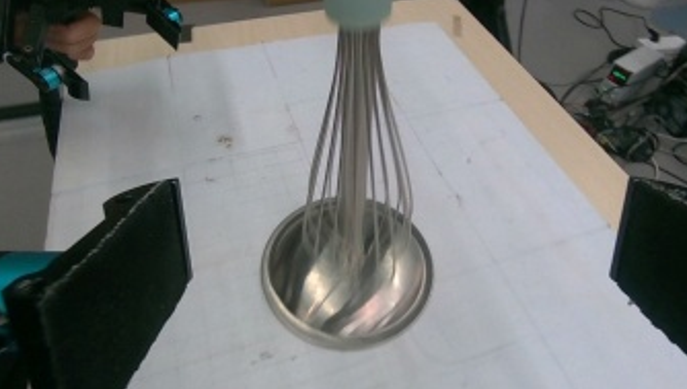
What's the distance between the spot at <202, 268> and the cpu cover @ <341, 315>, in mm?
I don't see the cpu cover anywhere in the frame.

Depth of the spot at <632, 145> from the viewer, in mm?
1375 millimeters

